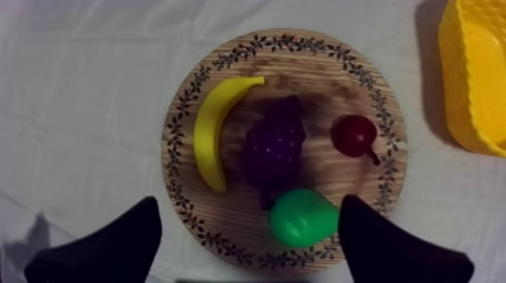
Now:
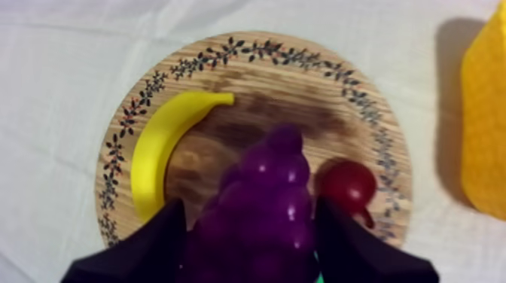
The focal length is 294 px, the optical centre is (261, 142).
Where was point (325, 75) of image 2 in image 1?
[329, 55]
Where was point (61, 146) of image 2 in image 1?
[125, 134]
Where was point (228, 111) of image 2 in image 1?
[261, 90]
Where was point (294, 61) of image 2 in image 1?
[305, 47]
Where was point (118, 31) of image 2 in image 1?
[163, 39]
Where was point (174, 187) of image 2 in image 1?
[226, 151]
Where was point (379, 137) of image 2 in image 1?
[375, 96]
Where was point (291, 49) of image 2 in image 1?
[302, 39]
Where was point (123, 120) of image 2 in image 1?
[179, 106]
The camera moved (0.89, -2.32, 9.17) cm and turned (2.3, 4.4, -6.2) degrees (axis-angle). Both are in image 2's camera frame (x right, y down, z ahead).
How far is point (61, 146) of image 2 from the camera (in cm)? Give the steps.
Same point in image 1: (125, 134)
Lens distortion: too large to triangulate
Depth ≈ 27.9 cm
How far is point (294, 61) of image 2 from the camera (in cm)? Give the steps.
Same point in image 1: (305, 47)
Lens distortion: small
Corrected for the turn = (305, 47) rotated by (-2.3, -4.4, 6.2) degrees = (291, 65)
Shift in y = 65 − 61 = 4 px, too small to triangulate
Depth ≈ 26.6 cm
